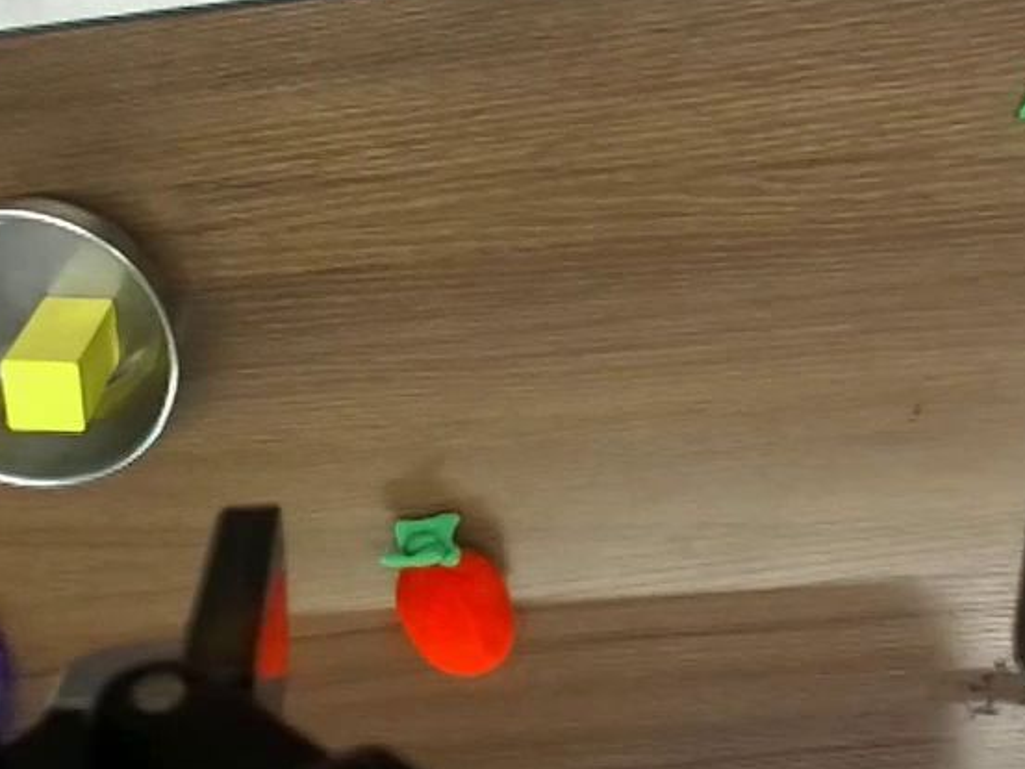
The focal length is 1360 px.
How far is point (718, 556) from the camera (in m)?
0.616
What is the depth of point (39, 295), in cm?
56.7
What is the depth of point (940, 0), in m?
0.495
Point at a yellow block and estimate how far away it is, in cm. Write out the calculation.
Pixel: (65, 351)
Endpoints: (2, 362), (114, 366)
Span in pixels = √((114 - 2)² + (366 - 362)²) = 112 px
Physical span ≈ 4.4 cm
Distance from the camera = focal length × physical span / span in pixels = 1360 × 4.4 / 112 = 53.4 cm
